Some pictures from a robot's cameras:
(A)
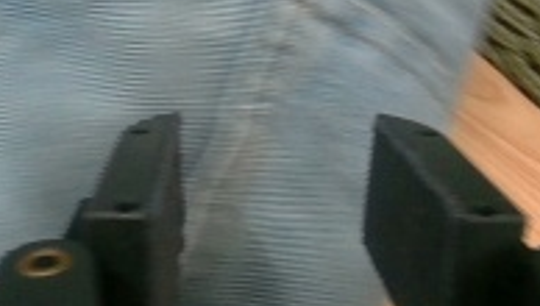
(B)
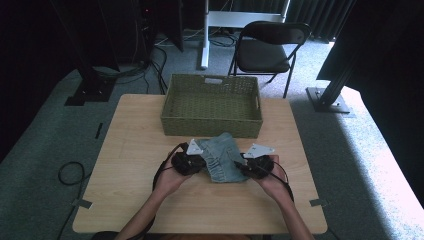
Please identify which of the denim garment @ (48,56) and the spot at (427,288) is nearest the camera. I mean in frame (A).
spot at (427,288)
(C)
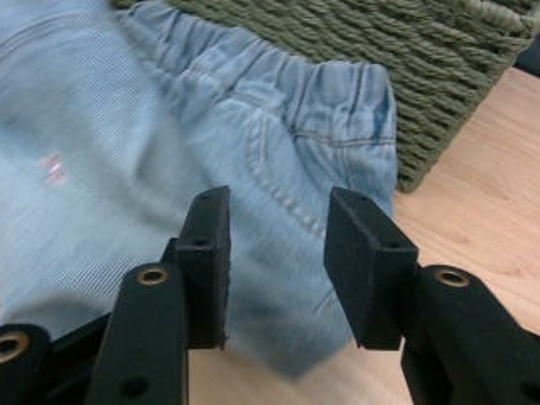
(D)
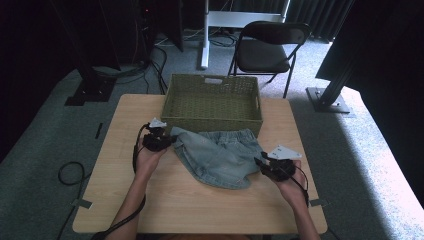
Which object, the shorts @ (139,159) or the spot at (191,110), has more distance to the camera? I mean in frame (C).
spot at (191,110)
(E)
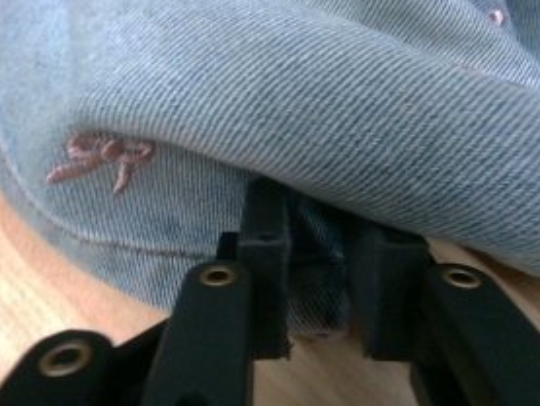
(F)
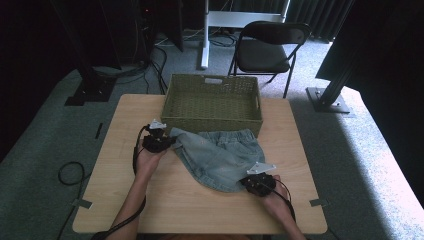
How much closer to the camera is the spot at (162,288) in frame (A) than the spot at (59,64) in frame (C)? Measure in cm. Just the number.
11.5
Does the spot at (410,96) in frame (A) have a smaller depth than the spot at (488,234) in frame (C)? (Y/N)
Y
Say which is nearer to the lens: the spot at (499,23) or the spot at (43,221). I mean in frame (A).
spot at (43,221)
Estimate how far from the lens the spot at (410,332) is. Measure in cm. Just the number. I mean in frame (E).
7.9
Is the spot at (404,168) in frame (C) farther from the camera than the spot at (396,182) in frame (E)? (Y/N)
Y
